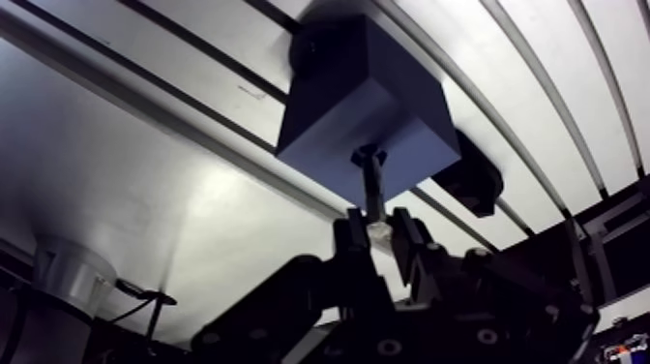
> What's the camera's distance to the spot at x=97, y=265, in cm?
The depth is 47.9 centimetres.
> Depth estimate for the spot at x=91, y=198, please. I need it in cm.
The camera is 36.7 centimetres from the spot at x=91, y=198.
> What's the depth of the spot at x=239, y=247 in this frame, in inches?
16.3 inches or so.
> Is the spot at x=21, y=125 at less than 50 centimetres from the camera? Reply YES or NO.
YES
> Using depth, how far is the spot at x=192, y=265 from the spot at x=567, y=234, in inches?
Close to 85.4 inches.
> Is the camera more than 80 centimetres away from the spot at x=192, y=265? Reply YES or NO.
NO
